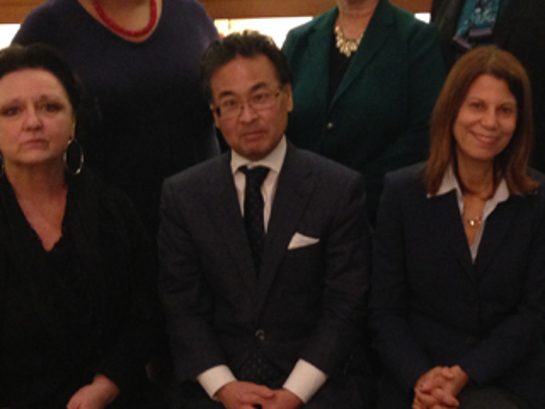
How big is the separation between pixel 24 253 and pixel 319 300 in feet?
2.50

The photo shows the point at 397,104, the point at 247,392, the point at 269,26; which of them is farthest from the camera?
the point at 269,26

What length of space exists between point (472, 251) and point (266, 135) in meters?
0.63

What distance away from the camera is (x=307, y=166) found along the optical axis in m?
2.44

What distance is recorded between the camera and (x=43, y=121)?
233 cm

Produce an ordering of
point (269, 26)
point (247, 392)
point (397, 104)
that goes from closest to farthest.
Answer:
point (247, 392) < point (397, 104) < point (269, 26)

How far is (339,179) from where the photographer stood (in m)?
2.43

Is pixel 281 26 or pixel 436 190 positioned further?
pixel 281 26

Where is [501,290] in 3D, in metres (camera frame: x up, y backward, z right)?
(-0.23, -2.35, 0.60)

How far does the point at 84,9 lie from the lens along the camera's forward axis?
2.83 meters

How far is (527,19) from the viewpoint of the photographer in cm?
269

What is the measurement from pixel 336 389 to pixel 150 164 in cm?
96

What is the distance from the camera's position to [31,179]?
95.8 inches

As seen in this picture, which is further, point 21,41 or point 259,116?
point 21,41

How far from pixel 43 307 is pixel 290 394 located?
25.6 inches

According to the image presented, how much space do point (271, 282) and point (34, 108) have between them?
738 mm

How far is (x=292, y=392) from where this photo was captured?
2.30m

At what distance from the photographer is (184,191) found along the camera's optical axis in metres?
2.47

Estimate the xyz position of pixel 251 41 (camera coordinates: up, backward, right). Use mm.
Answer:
(434, -2424, -56)

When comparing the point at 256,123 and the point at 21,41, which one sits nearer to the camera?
the point at 256,123

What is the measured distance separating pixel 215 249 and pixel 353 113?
25.2 inches

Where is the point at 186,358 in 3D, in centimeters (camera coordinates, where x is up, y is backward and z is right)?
(-40, -238, -22)

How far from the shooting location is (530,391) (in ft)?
7.62
